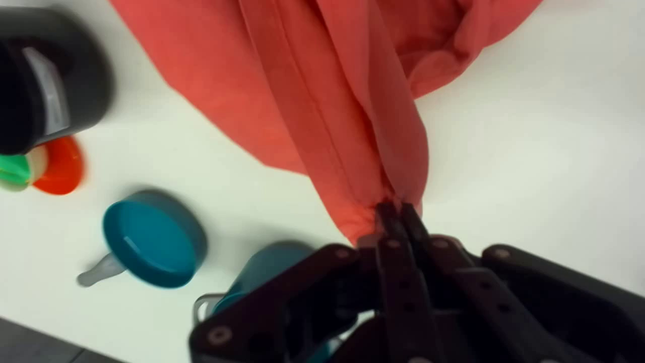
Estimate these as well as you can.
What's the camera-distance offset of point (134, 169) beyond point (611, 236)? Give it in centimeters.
approximately 8.7 centimetres
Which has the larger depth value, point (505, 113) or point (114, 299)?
point (114, 299)
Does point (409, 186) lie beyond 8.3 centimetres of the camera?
yes
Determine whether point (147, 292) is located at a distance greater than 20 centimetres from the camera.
yes
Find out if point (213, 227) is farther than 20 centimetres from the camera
yes
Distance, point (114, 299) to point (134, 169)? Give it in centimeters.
approximately 21.6 centimetres
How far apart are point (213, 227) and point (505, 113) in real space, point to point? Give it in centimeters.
approximately 29.5 centimetres
